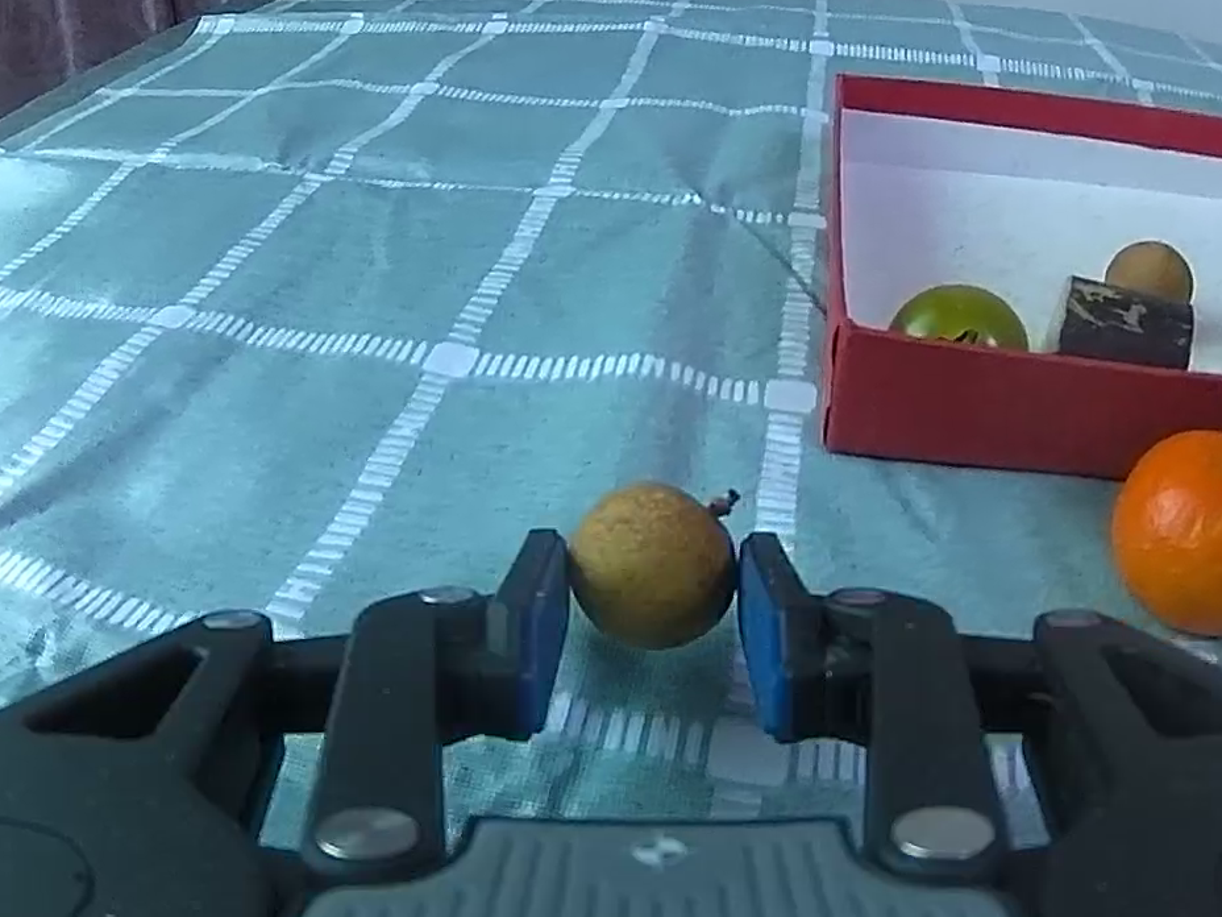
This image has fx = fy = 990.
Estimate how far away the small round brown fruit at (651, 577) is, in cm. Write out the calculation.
Real size ~ 2.6 cm
Edges: (648, 648), (656, 481)
Size in pixels = sqrt((656 - 648)**2 + (648 - 481)**2) = 167 px
Distance = focal length * real size / size in pixels = 990 * 2.6 / 167 = 15.4 cm
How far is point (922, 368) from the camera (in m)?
0.200
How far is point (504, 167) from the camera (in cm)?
35.7
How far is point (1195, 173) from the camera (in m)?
0.344
